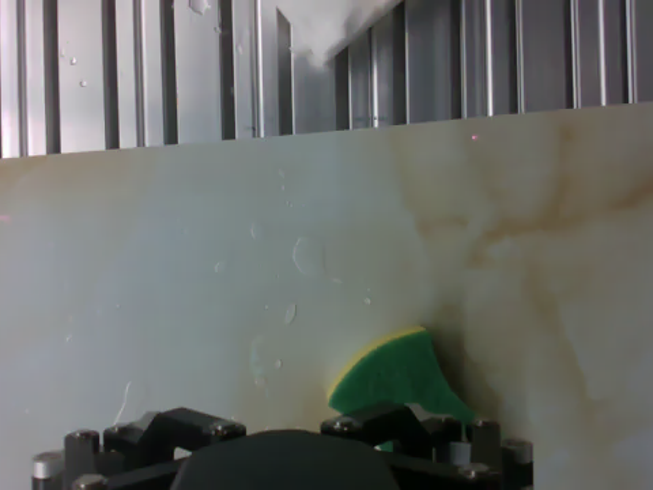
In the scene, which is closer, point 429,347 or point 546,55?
point 429,347

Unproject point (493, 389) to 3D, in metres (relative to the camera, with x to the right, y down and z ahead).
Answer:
(0.116, 0.101, 0.439)

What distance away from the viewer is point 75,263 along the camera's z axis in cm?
41.6

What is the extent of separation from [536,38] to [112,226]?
1.062 ft

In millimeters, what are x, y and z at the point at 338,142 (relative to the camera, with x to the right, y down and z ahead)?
(8, -72, 429)

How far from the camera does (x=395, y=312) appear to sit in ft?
1.42

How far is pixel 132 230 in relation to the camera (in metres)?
0.42

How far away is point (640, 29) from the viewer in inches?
17.54

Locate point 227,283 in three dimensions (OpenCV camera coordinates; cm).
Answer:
(-6.9, 2.7, 42.4)

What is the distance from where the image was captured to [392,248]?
43.2 cm

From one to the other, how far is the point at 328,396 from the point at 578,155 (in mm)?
243

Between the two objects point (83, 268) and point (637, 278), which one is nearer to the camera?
point (83, 268)

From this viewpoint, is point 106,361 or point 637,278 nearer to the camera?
point 106,361

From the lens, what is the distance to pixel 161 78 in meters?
0.42

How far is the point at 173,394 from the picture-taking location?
1.385 feet

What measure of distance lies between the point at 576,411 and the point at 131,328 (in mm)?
316

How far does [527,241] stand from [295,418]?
203 millimetres

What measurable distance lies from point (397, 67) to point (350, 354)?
0.20m

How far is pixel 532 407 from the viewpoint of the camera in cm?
44.1

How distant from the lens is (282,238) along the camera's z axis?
42.6 cm

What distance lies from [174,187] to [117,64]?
93mm
